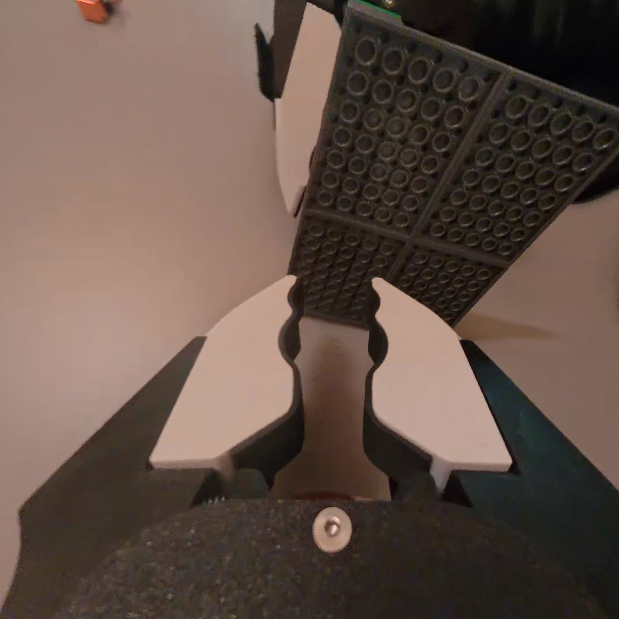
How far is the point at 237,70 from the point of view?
260 millimetres

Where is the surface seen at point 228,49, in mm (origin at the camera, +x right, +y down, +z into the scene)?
(-63, -211, 268)

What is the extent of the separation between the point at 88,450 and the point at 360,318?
134 mm

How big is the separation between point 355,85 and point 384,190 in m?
0.036

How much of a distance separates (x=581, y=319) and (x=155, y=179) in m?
0.296

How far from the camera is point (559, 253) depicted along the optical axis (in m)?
0.228

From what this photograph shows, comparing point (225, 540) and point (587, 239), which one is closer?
point (225, 540)

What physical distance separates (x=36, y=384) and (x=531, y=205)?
22.4cm

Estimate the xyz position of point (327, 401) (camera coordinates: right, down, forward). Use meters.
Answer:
(0.011, 0.048, 0.172)

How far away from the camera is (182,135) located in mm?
228

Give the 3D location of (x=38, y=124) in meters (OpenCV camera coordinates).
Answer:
(-0.166, -0.116, 0.218)

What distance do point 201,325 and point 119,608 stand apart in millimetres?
143

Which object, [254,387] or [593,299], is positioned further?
[593,299]

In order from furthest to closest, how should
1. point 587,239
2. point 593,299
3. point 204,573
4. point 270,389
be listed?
point 587,239
point 593,299
point 270,389
point 204,573

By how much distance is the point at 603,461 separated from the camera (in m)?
0.174

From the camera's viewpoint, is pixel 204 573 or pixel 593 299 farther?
pixel 593 299

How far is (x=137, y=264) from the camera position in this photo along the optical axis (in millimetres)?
190

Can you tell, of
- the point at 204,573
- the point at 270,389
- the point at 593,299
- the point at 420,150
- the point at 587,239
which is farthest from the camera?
the point at 587,239

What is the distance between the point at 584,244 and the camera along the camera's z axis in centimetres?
23.4

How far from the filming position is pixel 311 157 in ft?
0.546

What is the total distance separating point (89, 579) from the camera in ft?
0.154

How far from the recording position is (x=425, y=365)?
0.082 m
